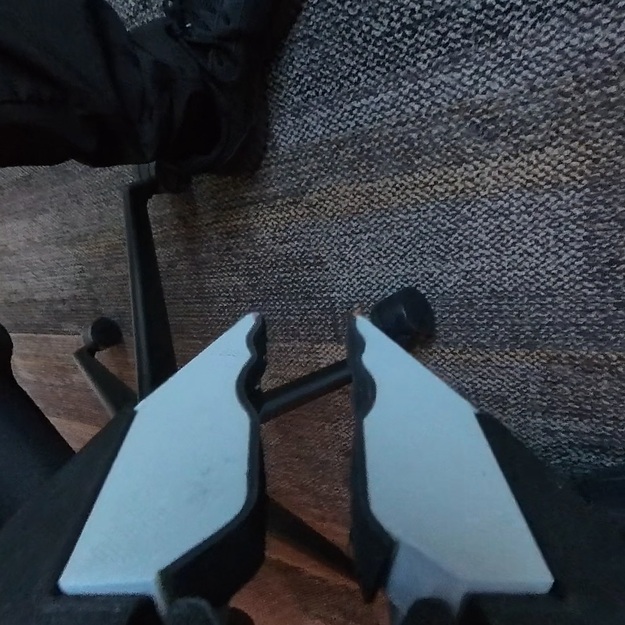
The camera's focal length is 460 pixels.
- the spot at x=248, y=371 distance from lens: 10.6 cm
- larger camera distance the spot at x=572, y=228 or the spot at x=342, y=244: The spot at x=342, y=244
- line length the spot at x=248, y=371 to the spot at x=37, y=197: 94.4 cm
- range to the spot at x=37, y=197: 88.1 cm
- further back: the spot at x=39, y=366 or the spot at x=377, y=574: The spot at x=39, y=366
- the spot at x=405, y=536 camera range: 6.6 cm
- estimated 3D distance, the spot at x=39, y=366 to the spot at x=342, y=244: 96.8 cm
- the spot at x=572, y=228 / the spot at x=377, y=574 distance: 45.1 cm
